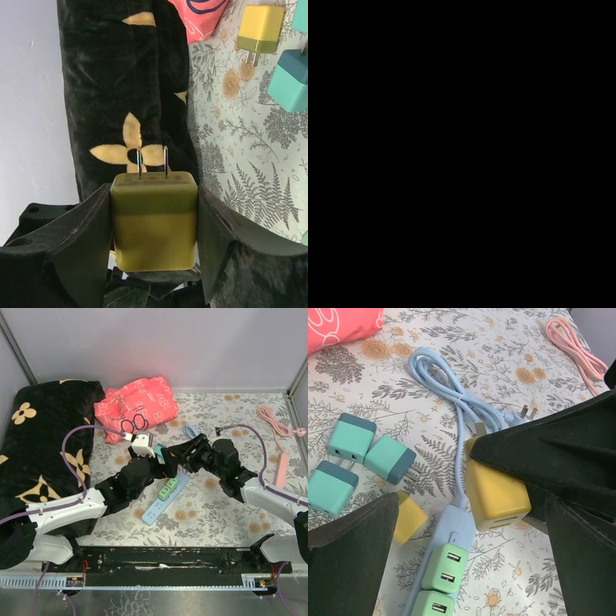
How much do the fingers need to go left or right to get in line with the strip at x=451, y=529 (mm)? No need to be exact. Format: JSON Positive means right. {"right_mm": -25}
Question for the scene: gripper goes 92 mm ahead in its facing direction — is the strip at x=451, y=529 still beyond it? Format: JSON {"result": false}
